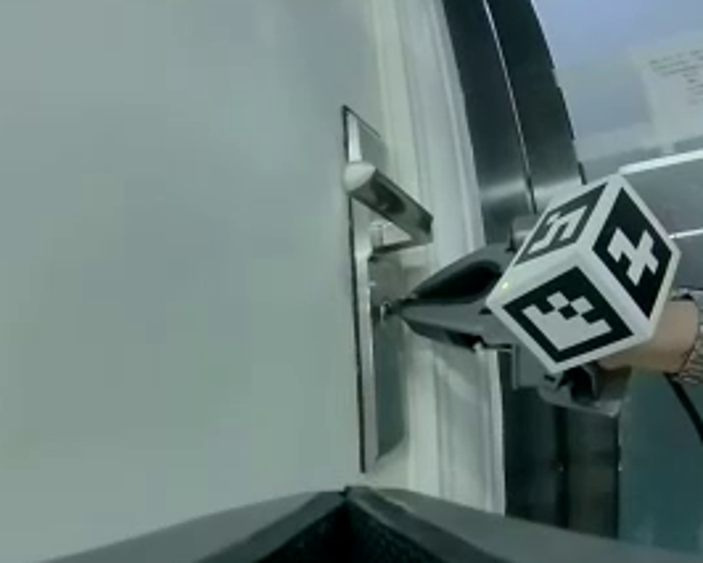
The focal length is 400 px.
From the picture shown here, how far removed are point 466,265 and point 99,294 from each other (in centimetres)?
26.1

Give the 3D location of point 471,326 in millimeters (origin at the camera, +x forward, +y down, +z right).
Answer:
(260, 30, 80)

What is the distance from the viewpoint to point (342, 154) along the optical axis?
35.4 centimetres

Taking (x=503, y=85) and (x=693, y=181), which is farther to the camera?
(x=503, y=85)

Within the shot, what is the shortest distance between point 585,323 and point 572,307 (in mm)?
12

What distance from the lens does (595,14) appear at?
72.7cm

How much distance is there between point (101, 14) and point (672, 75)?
3.084 ft

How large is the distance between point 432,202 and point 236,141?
25.5cm

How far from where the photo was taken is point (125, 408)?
0.157 meters

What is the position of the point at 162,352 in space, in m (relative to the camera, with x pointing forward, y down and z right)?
(0.179, 0.034, -0.091)

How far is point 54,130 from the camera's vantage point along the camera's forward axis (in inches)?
5.68

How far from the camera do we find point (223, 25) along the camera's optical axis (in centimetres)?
24.4

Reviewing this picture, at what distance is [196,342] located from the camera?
0.197 metres

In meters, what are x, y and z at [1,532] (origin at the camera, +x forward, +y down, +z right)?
(0.101, 0.092, -0.128)

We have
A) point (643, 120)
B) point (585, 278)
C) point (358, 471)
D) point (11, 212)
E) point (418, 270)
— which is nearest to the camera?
point (11, 212)

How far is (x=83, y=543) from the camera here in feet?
0.413

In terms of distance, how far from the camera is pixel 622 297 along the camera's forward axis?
0.169 m

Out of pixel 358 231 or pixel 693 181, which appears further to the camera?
pixel 693 181

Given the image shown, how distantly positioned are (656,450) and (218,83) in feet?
2.761

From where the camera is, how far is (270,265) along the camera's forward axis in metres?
0.255

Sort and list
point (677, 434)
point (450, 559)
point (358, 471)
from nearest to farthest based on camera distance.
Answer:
1. point (450, 559)
2. point (358, 471)
3. point (677, 434)

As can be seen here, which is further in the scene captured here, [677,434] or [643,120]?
[643,120]

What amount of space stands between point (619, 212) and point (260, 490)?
24.8cm
